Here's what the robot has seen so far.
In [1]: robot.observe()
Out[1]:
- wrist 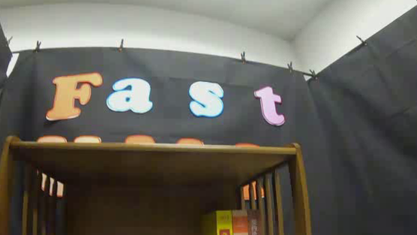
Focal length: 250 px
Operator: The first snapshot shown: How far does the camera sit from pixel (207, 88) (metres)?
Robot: Around 1.56m.
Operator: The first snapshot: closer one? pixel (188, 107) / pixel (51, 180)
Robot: Going with pixel (51, 180).
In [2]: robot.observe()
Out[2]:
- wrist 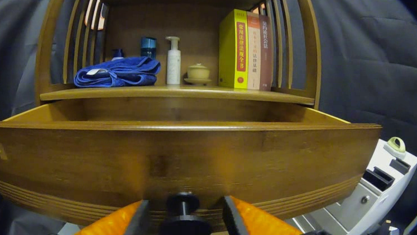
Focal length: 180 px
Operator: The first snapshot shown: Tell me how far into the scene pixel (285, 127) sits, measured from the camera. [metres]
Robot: I'd say 1.55m.
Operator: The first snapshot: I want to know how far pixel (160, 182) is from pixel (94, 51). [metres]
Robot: 1.33m or so.
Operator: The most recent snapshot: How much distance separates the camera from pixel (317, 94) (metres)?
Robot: I'd estimate 0.33m.
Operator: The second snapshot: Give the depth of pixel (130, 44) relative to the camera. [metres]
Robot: I'd say 0.59m.
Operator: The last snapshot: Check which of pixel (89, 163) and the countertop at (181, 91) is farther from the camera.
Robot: It would be the countertop at (181, 91).
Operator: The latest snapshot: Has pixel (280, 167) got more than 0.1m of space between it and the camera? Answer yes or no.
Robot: Yes.
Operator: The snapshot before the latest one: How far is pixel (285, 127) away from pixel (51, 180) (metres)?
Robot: Roughly 1.37m.
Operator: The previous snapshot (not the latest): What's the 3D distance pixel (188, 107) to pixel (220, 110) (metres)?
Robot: Around 0.19m.
